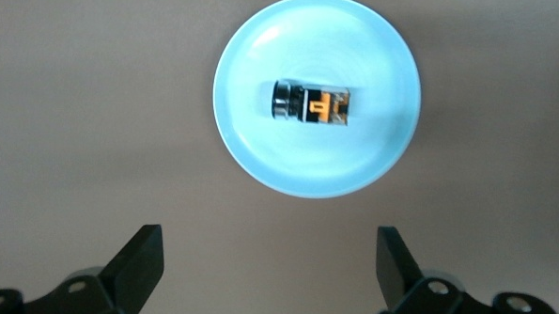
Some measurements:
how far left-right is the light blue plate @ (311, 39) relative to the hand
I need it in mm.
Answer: right by 27
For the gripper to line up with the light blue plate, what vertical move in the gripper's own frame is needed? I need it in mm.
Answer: up by 110
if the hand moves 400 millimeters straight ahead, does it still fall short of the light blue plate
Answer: no
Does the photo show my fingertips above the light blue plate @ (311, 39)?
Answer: no
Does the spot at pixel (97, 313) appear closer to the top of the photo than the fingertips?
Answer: no
